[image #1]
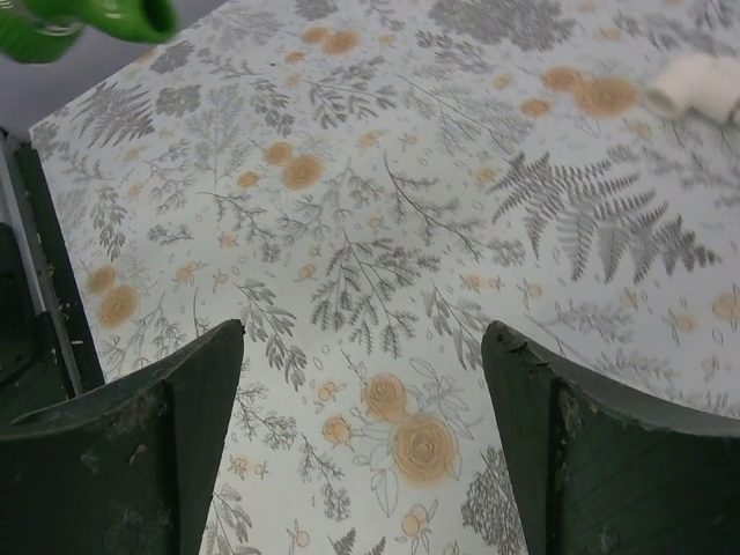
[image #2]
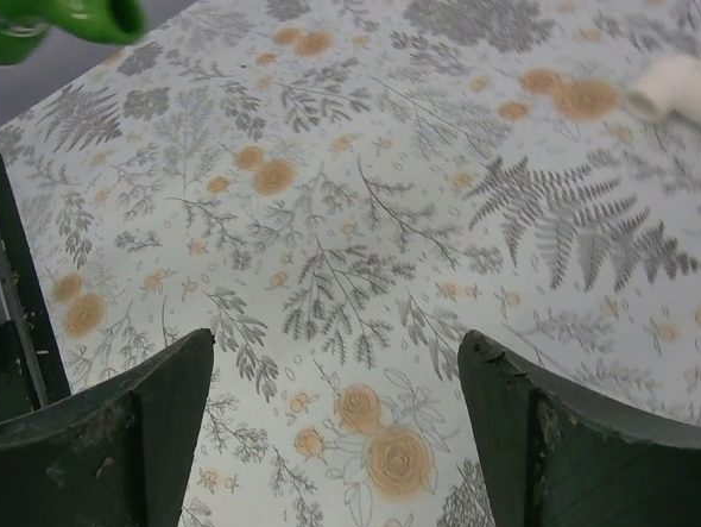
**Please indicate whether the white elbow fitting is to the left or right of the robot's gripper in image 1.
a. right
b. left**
a

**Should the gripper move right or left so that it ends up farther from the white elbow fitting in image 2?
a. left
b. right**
a

